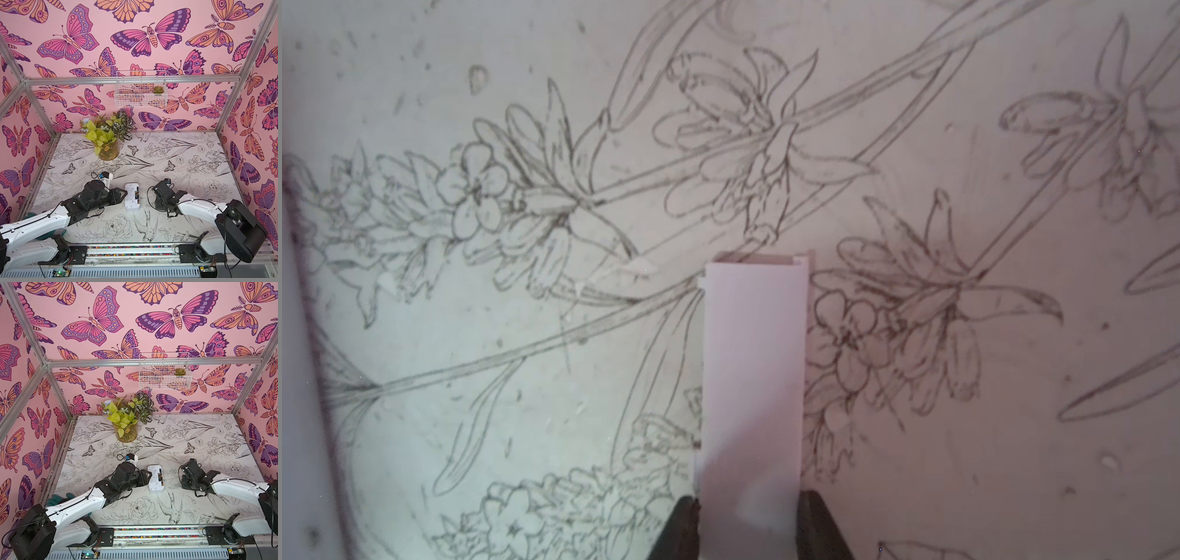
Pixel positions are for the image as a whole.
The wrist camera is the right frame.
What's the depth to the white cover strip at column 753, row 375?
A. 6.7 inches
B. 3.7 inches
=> B.
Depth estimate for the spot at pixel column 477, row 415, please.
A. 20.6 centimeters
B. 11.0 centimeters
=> B.
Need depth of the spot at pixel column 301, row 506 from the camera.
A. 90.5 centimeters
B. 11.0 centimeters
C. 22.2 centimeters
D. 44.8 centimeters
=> B.
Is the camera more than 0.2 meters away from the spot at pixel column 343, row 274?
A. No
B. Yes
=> A.
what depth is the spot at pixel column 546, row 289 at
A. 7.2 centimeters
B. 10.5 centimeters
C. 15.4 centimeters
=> B.
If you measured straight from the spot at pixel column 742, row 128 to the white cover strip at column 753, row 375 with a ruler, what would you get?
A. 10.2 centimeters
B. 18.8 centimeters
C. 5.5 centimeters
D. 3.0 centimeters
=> C.
